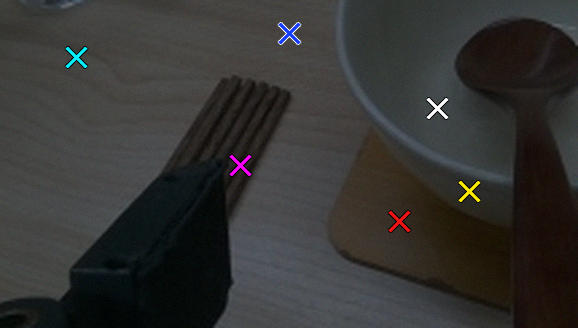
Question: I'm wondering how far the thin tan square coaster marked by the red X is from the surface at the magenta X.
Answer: It's about 7.0 centimeters.

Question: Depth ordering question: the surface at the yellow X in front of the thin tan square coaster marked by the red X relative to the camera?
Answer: yes

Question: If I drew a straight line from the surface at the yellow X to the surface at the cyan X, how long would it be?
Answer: Estimated: 23.0 centimeters.

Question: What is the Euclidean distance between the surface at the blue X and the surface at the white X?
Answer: 9.3 centimeters

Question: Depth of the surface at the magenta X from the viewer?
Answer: About 23.6 centimeters from the camera.

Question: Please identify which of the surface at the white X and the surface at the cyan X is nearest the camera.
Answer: The surface at the white X is in front.

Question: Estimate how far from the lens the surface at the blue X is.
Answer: It's 27.1 centimeters away.

